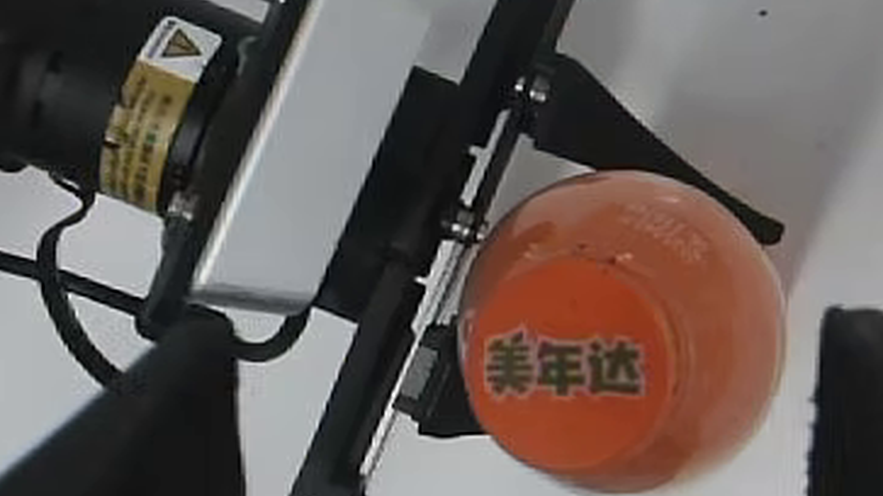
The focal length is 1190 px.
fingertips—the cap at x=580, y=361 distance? 41 millimeters
